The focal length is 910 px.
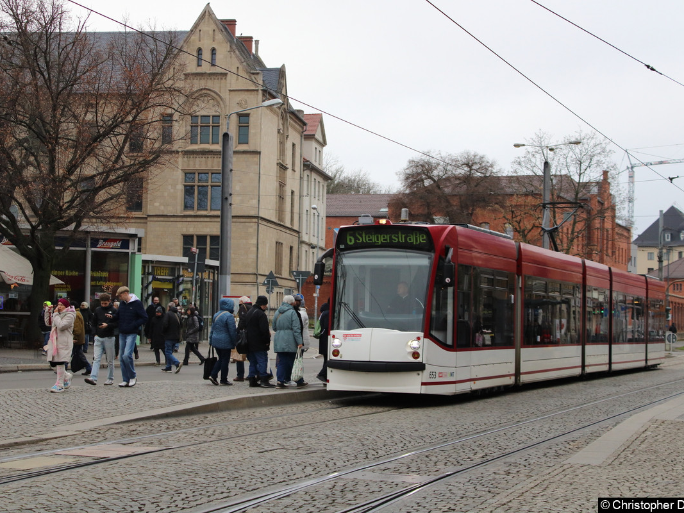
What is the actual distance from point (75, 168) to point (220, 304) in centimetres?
1132

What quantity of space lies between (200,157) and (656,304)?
34.8 meters

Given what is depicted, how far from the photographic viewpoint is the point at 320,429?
37.5 ft

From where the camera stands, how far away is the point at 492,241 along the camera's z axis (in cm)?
1666

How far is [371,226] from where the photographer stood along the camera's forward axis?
595 inches

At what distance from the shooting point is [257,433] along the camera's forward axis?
35.8 feet

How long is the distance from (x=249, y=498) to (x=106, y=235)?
24716 millimetres

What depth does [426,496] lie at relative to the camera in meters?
7.19

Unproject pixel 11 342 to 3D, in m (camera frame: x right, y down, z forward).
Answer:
(-10.86, 2.81, 29.64)

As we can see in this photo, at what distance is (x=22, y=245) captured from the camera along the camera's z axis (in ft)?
89.2

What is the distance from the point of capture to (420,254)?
1467 cm

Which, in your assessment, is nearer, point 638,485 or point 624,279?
point 638,485

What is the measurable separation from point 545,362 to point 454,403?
4.28 meters

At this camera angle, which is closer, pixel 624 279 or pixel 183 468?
pixel 183 468

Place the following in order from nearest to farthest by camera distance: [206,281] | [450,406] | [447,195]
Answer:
1. [450,406]
2. [206,281]
3. [447,195]

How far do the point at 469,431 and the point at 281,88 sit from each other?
5276cm

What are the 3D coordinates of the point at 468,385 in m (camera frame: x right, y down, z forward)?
(2.15, 2.17, 15.32)

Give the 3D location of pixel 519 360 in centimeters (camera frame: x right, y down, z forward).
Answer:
(350, 205, 1785)

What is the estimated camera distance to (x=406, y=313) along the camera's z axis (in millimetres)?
14344

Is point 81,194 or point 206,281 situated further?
point 206,281

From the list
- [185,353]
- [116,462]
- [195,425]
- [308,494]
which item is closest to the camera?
[308,494]

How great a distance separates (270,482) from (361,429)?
3.91 m

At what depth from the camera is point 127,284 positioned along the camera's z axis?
30962 millimetres
